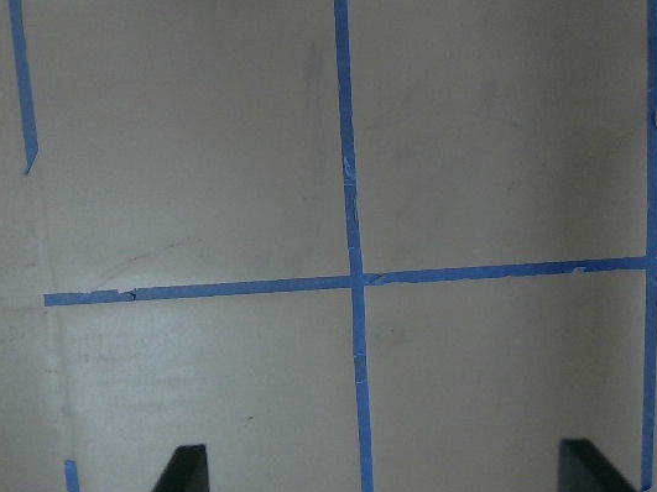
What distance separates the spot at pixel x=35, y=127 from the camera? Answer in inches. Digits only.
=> 17.6
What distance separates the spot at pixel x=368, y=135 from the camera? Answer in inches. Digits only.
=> 17.6
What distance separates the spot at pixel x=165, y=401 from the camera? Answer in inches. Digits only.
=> 18.7
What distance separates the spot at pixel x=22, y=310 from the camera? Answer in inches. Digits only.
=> 18.3
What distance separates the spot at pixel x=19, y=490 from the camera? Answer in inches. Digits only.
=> 19.2
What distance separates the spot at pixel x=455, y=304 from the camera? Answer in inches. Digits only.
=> 18.3
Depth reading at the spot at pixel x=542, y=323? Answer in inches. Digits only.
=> 18.4
